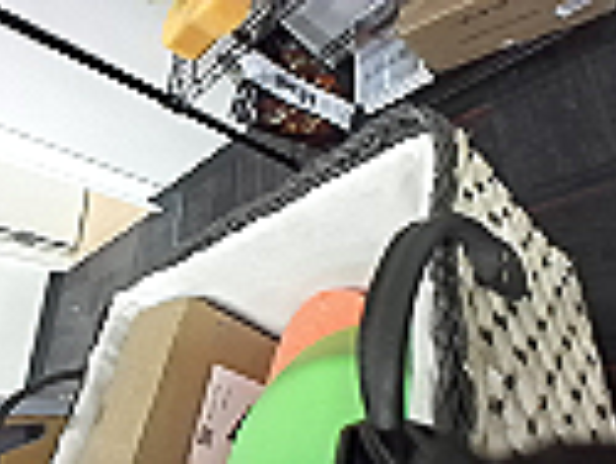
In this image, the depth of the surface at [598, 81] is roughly 772mm.
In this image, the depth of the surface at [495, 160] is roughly 884mm.
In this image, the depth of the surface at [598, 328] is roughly 673mm.
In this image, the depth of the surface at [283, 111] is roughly 955mm.
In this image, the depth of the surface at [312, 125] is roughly 987mm.
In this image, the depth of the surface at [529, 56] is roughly 885mm.
